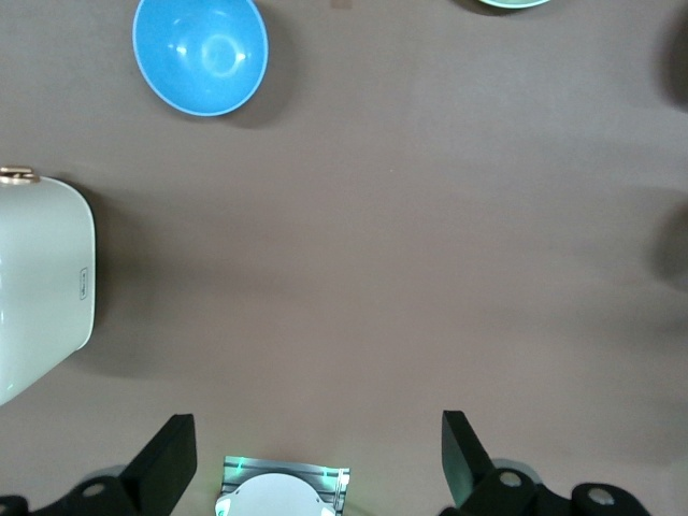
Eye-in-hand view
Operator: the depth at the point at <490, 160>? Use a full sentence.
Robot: From the lens, the point at <490, 160> is about 20.2 in away.
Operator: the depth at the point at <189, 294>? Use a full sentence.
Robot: From the lens, the point at <189, 294> is about 22.0 in away.
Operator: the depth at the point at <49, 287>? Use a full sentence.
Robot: From the lens, the point at <49, 287> is about 17.4 in away.
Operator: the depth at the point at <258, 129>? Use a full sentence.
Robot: From the lens, the point at <258, 129> is about 19.5 in away.
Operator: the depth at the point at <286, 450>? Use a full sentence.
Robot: From the lens, the point at <286, 450> is about 25.2 in away.
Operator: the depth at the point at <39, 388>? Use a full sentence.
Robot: From the lens, the point at <39, 388> is about 23.5 in away.
